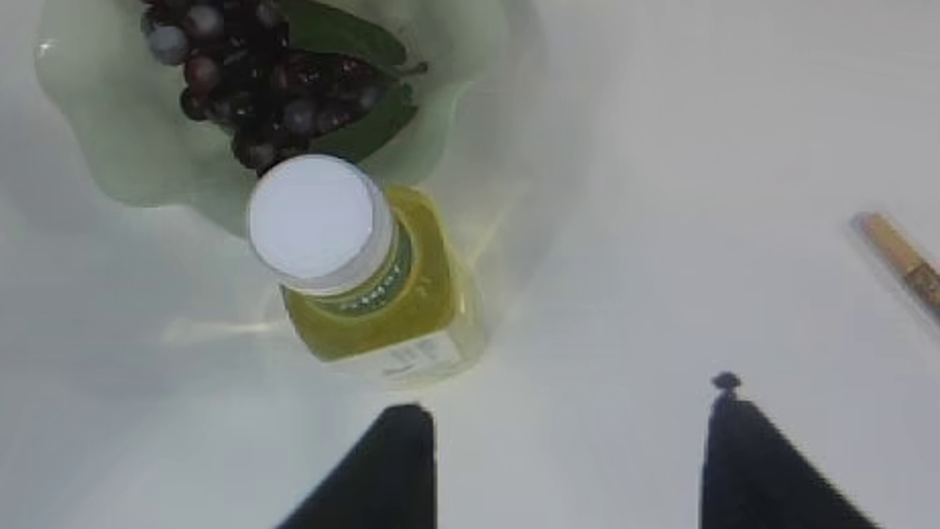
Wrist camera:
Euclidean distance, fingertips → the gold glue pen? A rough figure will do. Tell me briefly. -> About 401 millimetres straight-line.
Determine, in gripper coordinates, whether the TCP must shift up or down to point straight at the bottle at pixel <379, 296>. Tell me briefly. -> Go down.
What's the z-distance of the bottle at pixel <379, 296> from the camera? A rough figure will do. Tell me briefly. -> The depth is 330 millimetres.
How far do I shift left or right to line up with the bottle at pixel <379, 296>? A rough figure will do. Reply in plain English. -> 60 millimetres to the left to line up with the bottle at pixel <379, 296>.
